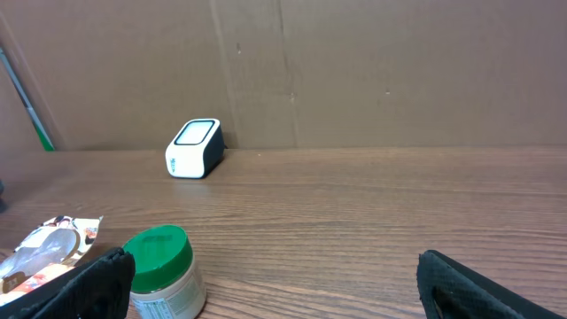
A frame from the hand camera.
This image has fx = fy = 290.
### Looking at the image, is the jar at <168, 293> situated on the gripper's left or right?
Left

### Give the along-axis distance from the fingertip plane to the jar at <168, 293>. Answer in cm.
11.3 centimetres

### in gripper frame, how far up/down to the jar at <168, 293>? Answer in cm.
Down by 14.9 centimetres

